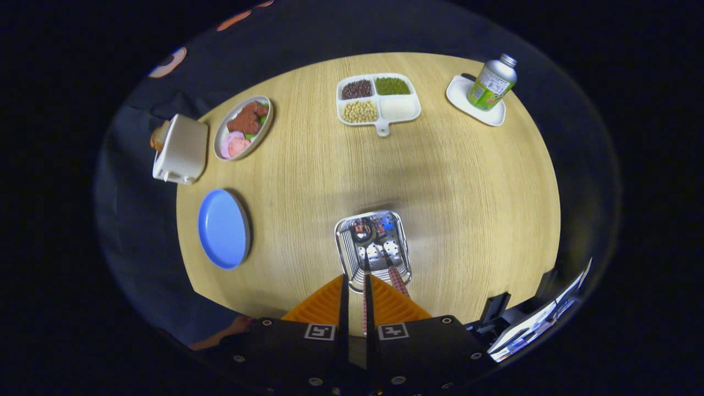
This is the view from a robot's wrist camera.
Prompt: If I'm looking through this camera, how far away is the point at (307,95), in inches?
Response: 13.0 in

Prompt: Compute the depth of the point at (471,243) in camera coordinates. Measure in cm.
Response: 25.6 cm

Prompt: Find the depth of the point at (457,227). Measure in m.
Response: 0.263 m

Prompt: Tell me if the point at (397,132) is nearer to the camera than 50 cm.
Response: Yes

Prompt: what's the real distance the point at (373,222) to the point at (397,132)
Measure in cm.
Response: 18.2 cm

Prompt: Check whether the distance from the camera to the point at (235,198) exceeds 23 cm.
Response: Yes

